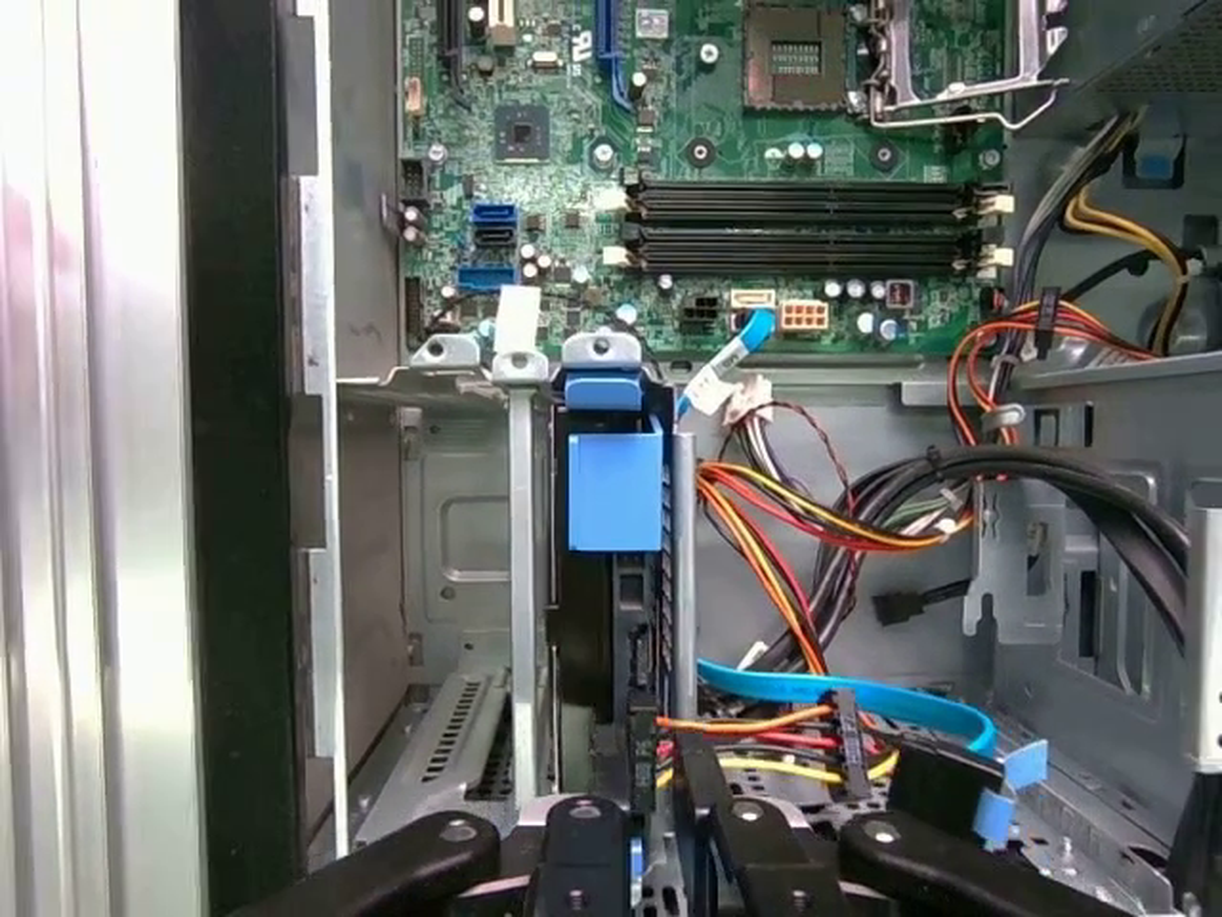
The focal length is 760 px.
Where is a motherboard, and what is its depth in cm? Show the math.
Location: (673, 163)
Endpoints: (401, 178), (999, 178)
Apparent size = 999 - 401 = 598 px
Real size ≈ 23.9 cm
Distance = focal length * real size / apparent size = 760 * 23.9 / 598 = 30.4 cm
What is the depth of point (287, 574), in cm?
15.0
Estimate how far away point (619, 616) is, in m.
0.173
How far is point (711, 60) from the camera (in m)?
0.296
